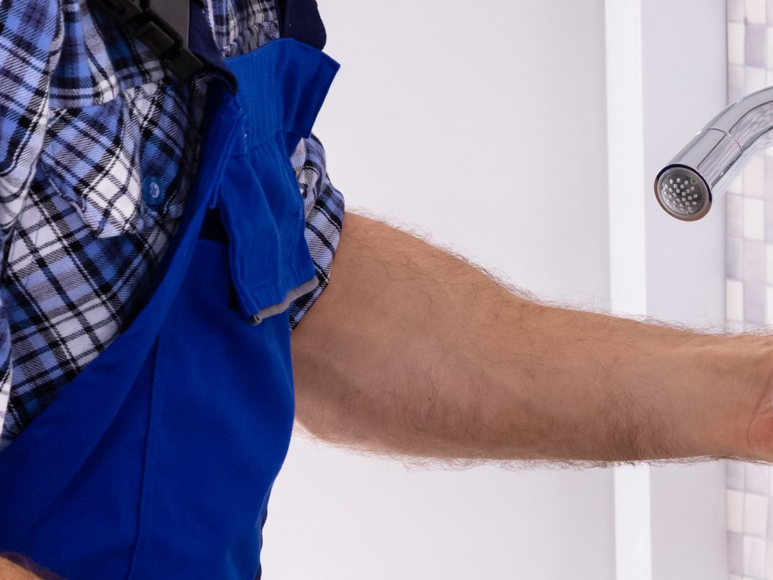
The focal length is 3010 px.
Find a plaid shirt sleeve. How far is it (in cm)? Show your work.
Location: (317, 217)
Opposite edges: (294, 326), (317, 137)
Size in pixels = √((317 - 294)² + (326 - 137)²) = 190 px
Actual size ≈ 8.2 cm
Depth = focal length · actual size / size in pixels = 3010 · 8.2 / 190 = 129.9 cm
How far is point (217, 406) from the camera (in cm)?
114.8
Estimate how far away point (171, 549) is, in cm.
112.6
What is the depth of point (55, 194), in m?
1.06
